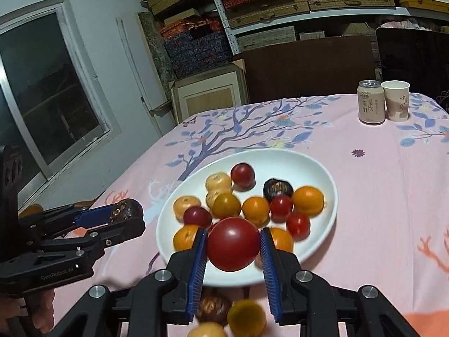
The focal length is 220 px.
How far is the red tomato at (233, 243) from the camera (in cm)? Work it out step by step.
True size ≈ 2.9 cm
Opposite edges: (233, 216), (233, 271)
Apparent size = 271 − 216 = 55 px
Distance = focal length × true size ÷ apparent size = 220 × 2.9 ÷ 55 = 11.6 cm
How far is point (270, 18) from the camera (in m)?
1.090
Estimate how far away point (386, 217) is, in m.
0.234
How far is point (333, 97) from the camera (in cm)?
57.8
